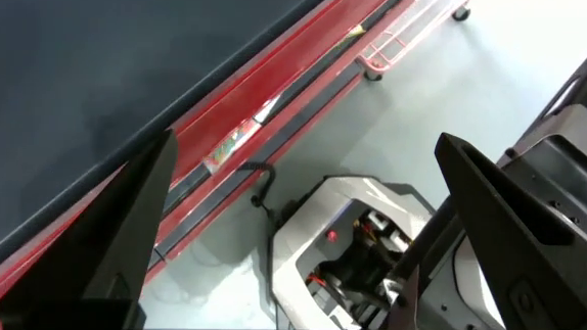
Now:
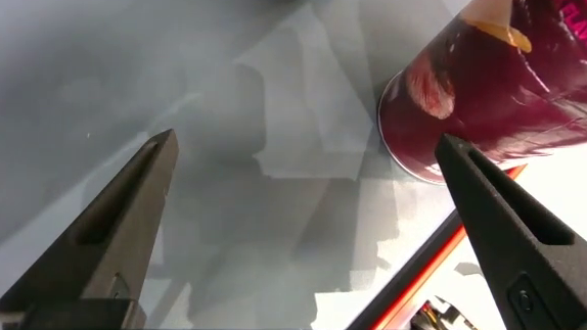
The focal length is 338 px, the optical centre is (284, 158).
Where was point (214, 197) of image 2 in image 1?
out of view
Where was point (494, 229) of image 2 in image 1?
on the gripper
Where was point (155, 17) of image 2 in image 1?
out of view
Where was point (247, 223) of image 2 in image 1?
out of view
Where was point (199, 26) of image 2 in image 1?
out of view
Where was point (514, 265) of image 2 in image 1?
on the gripper
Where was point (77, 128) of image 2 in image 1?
out of view
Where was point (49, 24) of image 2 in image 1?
out of view
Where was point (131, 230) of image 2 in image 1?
on the gripper
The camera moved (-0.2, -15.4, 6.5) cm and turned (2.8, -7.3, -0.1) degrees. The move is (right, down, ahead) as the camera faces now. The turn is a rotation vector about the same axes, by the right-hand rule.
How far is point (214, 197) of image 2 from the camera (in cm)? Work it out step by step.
Same point in image 1: out of view, so can't triangulate
Depth by eye ≈ 16.9 cm
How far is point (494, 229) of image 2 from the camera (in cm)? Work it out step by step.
Same point in image 1: it moves with the camera, so can't triangulate
Depth by eye ≈ 9.1 cm
